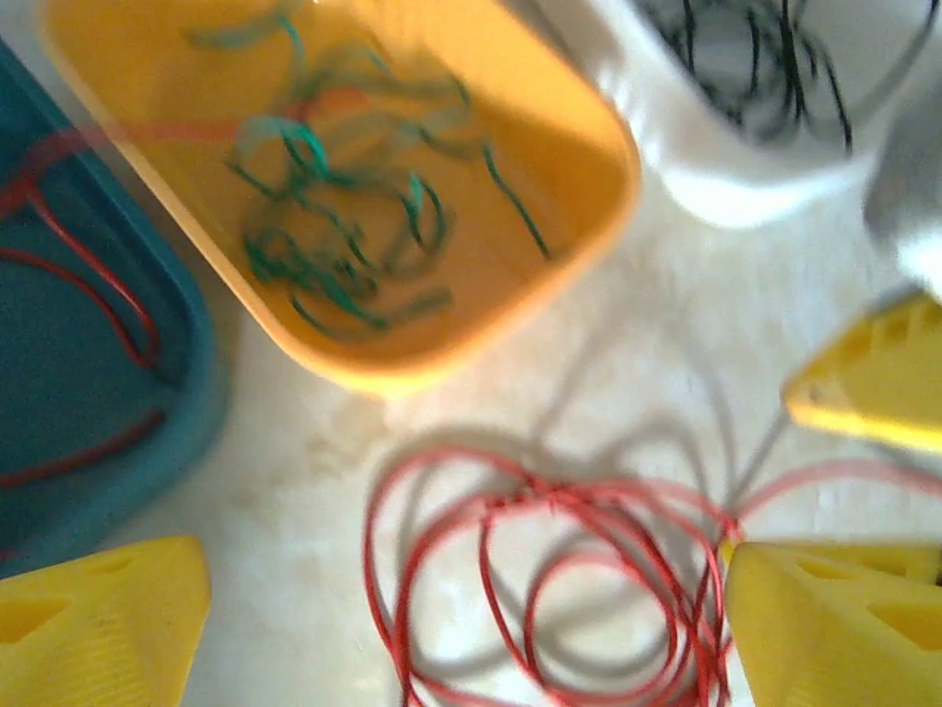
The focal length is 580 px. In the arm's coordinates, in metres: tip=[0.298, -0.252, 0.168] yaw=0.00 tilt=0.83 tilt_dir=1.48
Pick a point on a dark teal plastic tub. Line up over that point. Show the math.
Dark teal plastic tub: at (74, 391)
Where the gripper would land: (426, 577)
Offset right in the picture ≈ -0.152 m
Offset up in the picture ≈ 0.072 m
Picture right, in the arm's axes = (cos(yaw), sin(yaw)) = (cos(0.00), sin(0.00)) = (1.000, 0.000)
Picture up, in the arm's axes = (-sin(yaw), cos(yaw)) = (0.000, 1.000)
Move = offset right × picture right + offset up × picture up = -0.152 × (1.000, 0.000) + 0.072 × (0.000, 1.000) = (-0.152, 0.072) m
New position = tip + move = (0.298, -0.252) + (-0.152, 0.072) = (0.146, -0.180) m
Distance to move = √((-0.152)² + 0.072²) = 0.168 m
Lined up already (within 0.02 m)? 0.168 ≥ 0.02, so no
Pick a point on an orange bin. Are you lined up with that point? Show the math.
Orange bin: at (125, 55)
Where the gripper would land: (426, 577)
Offset right in the picture ≈ -0.149 m
Offset up in the picture ≈ 0.227 m
Picture right, in the arm's axes = (cos(yaw), sin(yaw)) = (cos(0.00), sin(0.00)) = (1.000, 0.000)
Picture up, in the arm's axes = (-sin(yaw), cos(yaw)) = (0.000, 1.000)
Move = offset right × picture right + offset up × picture up = -0.149 × (1.000, 0.000) + 0.227 × (0.000, 1.000) = (-0.149, 0.227) m
New position = tip + move = (0.298, -0.252) + (-0.149, 0.227) = (0.149, -0.025) m
Distance to move = √((-0.149)² + 0.227²) = 0.272 m
Lined up (within 0.02 m)? 0.272 ≥ 0.02, so no
